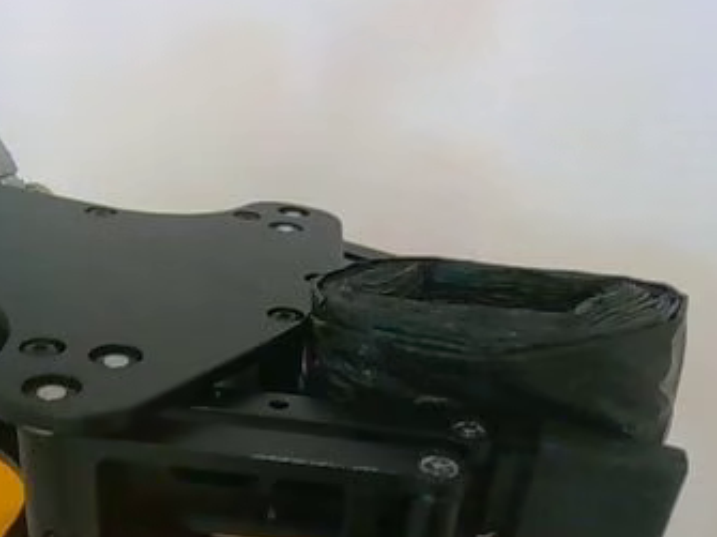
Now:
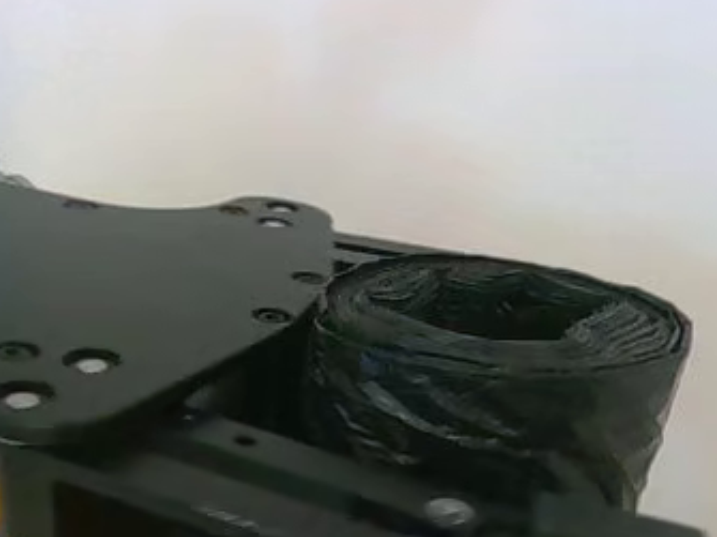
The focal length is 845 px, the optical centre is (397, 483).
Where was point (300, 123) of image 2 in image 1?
[308, 131]
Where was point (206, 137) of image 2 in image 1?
[215, 146]
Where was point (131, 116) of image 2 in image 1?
[141, 125]
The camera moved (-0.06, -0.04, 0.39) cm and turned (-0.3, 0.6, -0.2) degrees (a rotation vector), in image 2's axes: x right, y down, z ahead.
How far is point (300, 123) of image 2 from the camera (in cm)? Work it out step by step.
In image 1: (308, 131)
Lens distortion: small
Corrected for the turn = (308, 131) rotated by (0.3, -0.6, 0.2) degrees = (300, 125)
Shift in y = 125 - 123 = 2 px, too small to triangulate
Estimated depth ≈ 36.4 cm
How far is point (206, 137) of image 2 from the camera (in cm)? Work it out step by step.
In image 1: (215, 146)
Lens distortion: small
Corrected for the turn = (215, 146) rotated by (0.3, -0.6, 0.2) degrees = (207, 139)
Shift in y = 139 - 137 = 2 px, too small to triangulate
Estimated depth ≈ 42.3 cm
